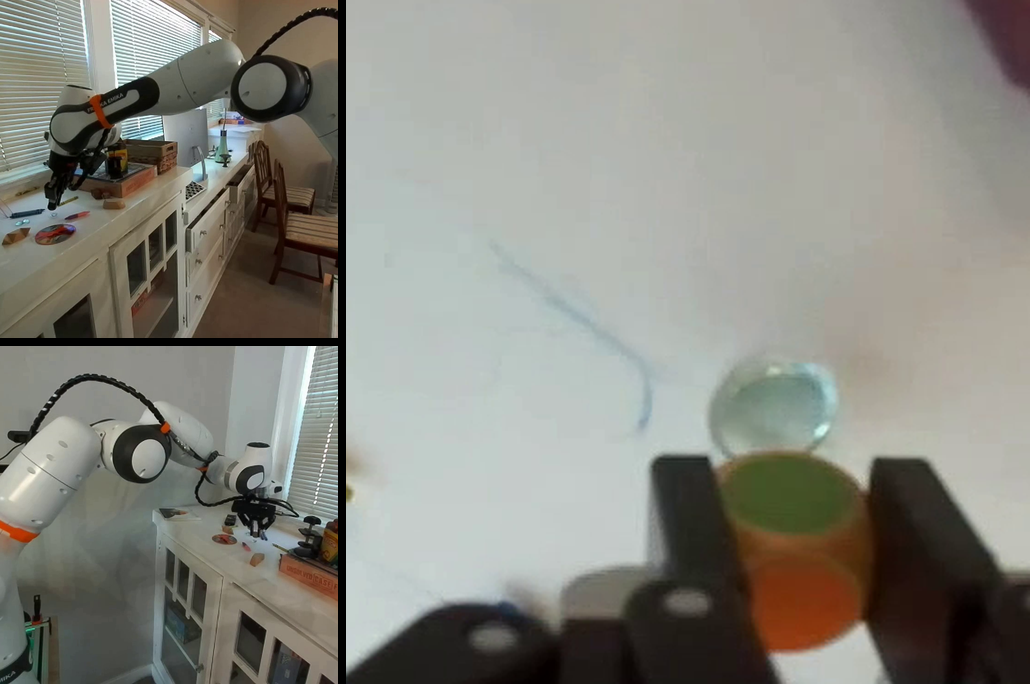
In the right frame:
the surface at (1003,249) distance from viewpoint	7.3 inches.
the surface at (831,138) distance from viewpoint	6.9 inches.
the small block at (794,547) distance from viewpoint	6.2 inches.
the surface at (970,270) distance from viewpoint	7.4 inches.
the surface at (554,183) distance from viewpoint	6.9 inches.
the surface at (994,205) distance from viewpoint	7.2 inches.
